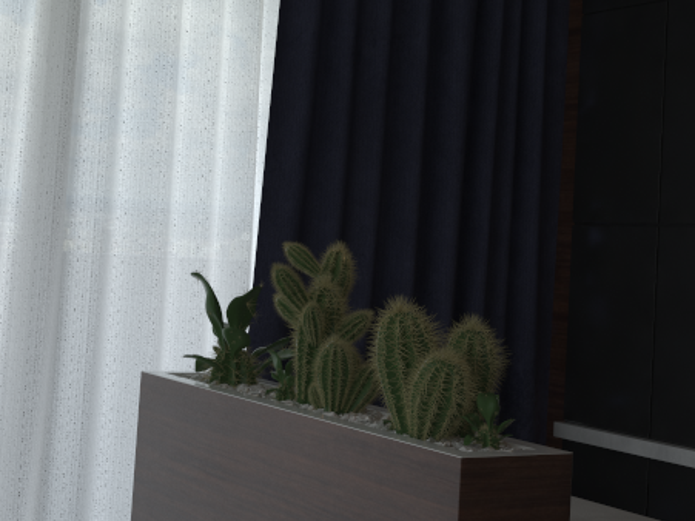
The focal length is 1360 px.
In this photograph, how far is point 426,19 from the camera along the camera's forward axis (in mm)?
3620

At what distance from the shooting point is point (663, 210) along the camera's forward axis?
11.6 ft

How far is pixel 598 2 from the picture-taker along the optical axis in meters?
3.80

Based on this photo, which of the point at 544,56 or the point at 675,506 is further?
the point at 544,56

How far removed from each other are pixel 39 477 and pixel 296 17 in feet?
4.20

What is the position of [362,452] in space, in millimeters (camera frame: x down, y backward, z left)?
(259, -1881, -22)

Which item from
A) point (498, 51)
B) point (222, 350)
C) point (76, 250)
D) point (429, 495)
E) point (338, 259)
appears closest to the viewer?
point (429, 495)

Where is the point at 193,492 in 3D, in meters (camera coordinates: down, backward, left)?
(0.39, -2.35, 0.26)

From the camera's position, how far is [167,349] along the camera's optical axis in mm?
3420

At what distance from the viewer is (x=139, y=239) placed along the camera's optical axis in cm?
333

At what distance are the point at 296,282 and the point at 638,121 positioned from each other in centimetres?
178

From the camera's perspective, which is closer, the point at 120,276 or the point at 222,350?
the point at 222,350

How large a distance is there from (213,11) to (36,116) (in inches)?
20.4

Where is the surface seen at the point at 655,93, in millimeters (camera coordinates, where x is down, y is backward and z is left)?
(-446, -3585, -824)

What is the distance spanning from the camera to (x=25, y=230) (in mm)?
3212

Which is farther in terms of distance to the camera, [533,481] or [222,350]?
[222,350]

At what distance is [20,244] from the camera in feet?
10.6

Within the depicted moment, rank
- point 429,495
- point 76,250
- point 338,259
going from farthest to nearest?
1. point 76,250
2. point 338,259
3. point 429,495

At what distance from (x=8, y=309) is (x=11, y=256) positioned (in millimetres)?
121

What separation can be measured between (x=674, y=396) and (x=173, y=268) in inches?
51.7

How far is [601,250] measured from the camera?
375cm

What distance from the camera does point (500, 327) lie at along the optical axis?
12.5ft

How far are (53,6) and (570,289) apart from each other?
1628 millimetres
